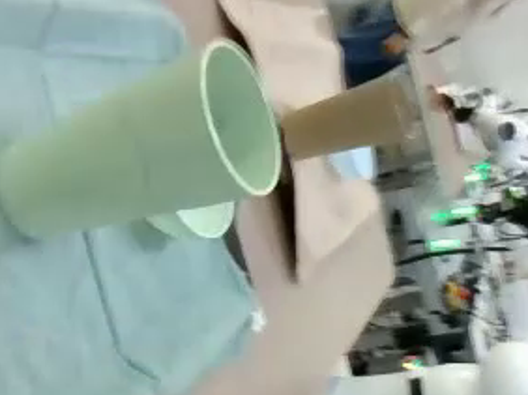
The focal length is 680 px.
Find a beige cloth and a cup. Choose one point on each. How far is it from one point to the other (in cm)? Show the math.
Beige cloth: pixel (289, 38), depth ≈ 97.4 cm
Cup: pixel (184, 139), depth ≈ 32.5 cm
Difference across the image ≈ 24.3 cm
Depth difference = 97.4 − 32.5 = 64.9 cm
Straight-line distance = √(difference across the image² + depth difference²) = √(24.3² + 64.9²) = 69.3 cm
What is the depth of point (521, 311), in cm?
285.7
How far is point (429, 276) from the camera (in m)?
2.613
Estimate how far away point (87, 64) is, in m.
0.488
